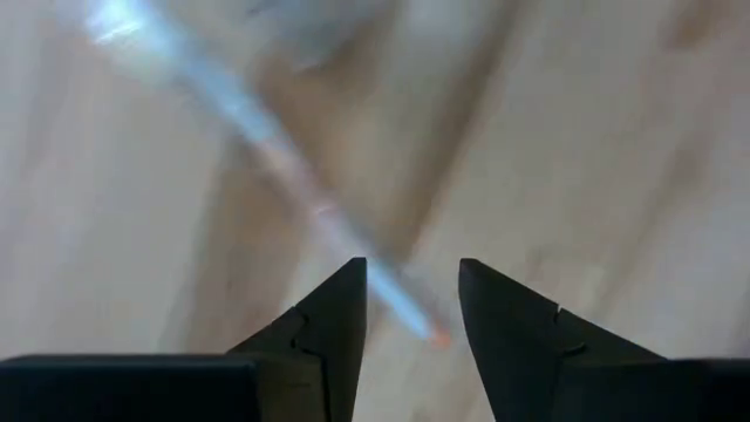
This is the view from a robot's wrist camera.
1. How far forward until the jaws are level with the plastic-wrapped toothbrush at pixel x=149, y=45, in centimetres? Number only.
5.7
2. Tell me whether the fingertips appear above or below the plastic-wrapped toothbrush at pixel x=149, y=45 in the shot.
below
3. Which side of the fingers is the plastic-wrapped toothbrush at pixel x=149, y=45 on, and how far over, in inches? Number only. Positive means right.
-3.8
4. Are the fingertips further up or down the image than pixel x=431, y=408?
up
